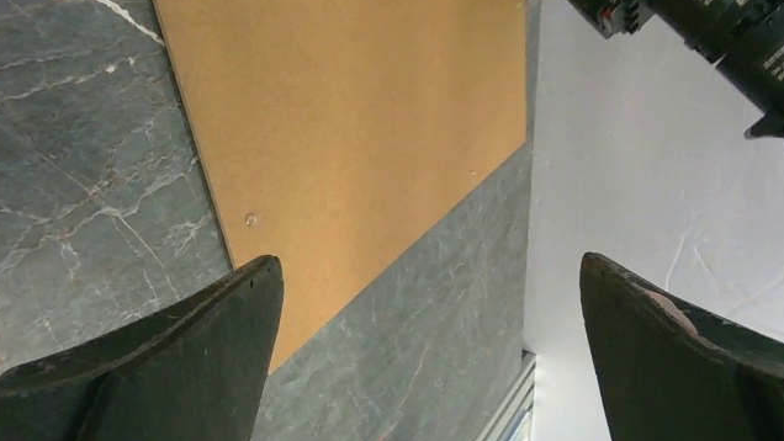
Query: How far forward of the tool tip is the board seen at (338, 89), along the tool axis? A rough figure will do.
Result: 12 centimeters or so.
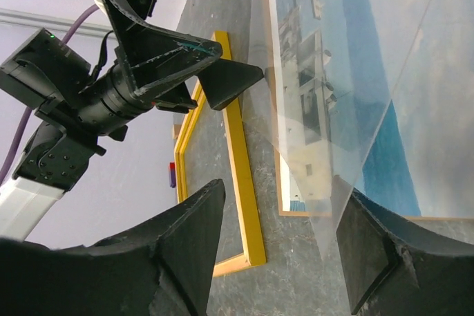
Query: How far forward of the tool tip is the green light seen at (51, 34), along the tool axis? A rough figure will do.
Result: 19 centimeters or so.
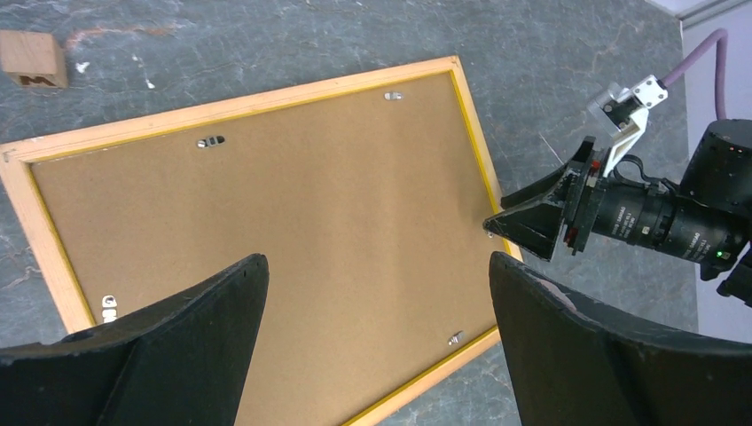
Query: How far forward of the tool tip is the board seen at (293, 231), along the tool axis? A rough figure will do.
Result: 14 centimeters or so.
